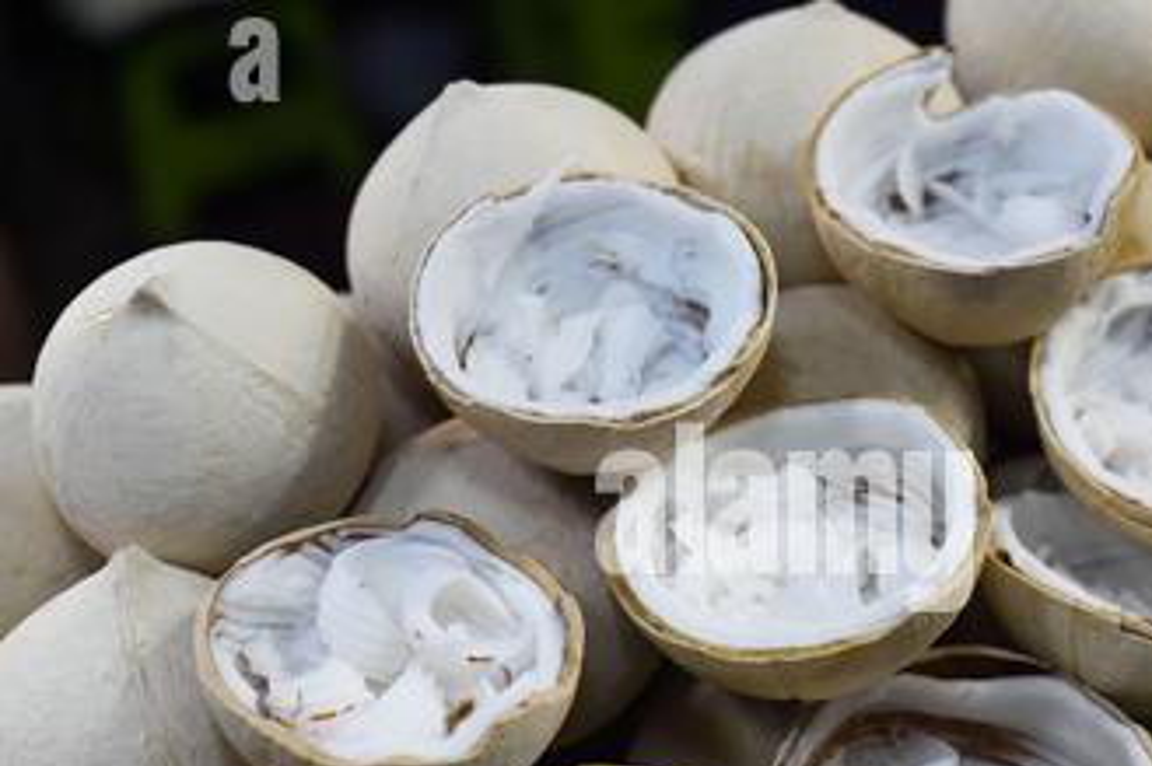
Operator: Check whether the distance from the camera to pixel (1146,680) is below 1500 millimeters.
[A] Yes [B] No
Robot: [A]
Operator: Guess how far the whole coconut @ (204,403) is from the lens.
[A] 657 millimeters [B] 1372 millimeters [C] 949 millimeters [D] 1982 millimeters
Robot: [C]
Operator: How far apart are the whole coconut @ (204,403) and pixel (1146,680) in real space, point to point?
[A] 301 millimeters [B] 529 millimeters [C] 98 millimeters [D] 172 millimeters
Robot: [A]
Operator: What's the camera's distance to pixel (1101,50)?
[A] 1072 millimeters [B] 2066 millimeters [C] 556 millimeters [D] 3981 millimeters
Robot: [A]
